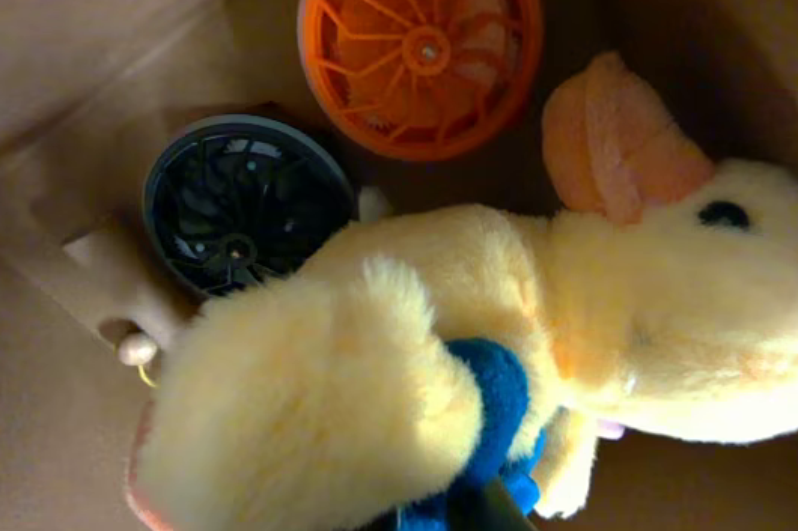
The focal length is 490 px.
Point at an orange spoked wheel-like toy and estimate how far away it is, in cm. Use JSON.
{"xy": [420, 59], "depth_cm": 11.6}
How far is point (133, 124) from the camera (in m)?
0.131
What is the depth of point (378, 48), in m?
0.116
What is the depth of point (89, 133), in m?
0.132
